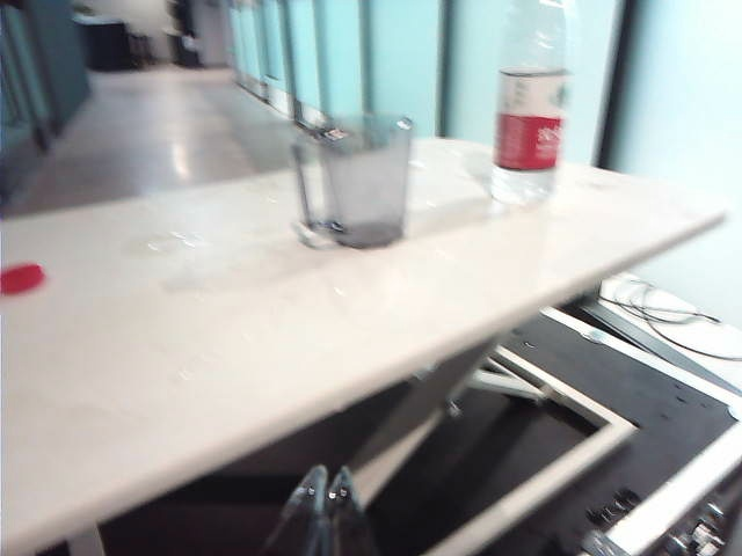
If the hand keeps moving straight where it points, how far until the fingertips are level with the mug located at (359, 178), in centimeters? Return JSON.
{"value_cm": 35.1}
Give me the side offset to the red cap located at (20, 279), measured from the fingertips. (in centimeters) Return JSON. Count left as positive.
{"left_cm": 27.1}
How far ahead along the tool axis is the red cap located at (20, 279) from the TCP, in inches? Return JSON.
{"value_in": 11.3}
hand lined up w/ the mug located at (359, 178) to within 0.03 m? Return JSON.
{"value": false}
